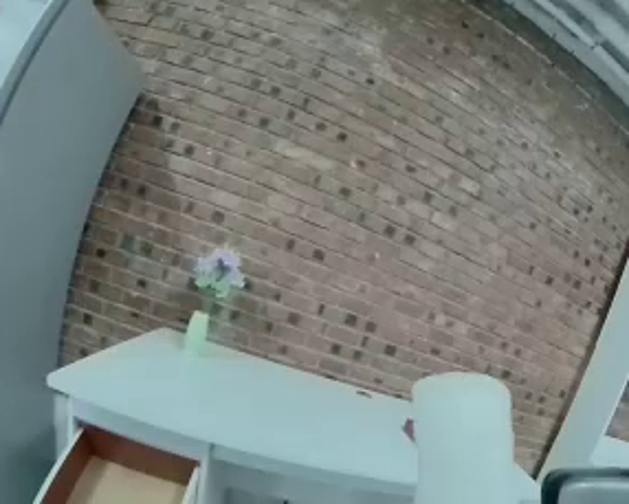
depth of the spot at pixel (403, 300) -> 1.3 m
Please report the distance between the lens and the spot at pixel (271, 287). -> 1.3 m
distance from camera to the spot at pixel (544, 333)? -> 1.3 m
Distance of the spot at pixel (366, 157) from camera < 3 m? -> Yes
